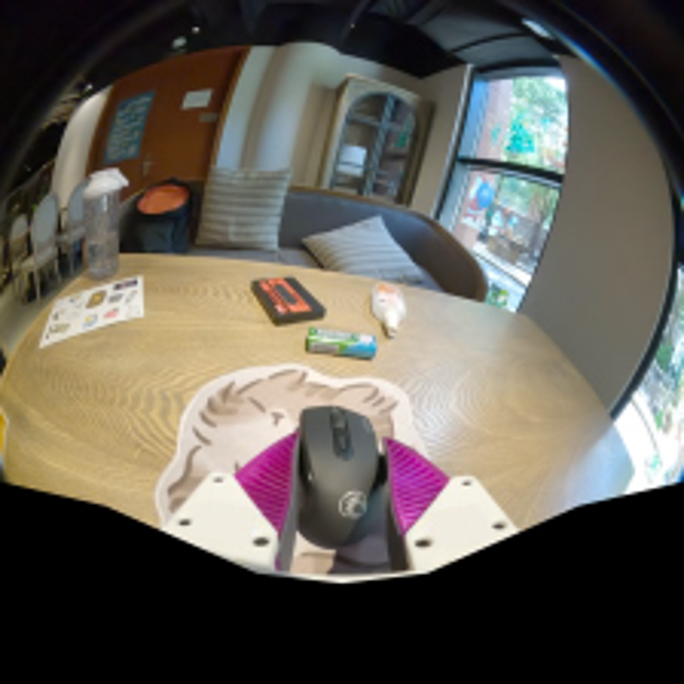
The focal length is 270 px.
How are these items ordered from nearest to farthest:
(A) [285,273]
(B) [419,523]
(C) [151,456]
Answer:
(B) [419,523] < (C) [151,456] < (A) [285,273]

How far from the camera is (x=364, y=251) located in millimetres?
1187

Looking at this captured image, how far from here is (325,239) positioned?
4.016 ft

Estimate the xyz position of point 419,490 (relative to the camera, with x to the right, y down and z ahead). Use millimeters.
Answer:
(32, 62, 95)

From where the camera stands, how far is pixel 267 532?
0.07 m

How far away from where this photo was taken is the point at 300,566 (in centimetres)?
12.9

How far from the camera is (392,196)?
7.973ft

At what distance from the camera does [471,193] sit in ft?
5.29

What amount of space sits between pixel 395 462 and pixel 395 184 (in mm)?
2846

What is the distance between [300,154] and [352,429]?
103.44 inches

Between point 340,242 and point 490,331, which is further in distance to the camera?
point 340,242

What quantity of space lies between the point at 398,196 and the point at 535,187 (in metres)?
1.53

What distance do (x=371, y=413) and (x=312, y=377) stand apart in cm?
7.5

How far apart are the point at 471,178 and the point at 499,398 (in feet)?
6.46

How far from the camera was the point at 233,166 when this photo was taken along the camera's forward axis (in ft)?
6.56

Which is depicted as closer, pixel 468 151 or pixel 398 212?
pixel 398 212

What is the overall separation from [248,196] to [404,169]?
180.7cm

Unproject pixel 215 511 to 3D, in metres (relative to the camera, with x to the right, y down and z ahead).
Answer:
(-0.046, 0.062, 0.074)

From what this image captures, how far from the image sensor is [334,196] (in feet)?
4.08

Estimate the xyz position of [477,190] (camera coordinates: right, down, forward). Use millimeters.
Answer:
(990, -1099, 1539)

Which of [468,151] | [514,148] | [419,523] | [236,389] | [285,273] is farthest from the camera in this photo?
[468,151]

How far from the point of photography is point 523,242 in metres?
1.23
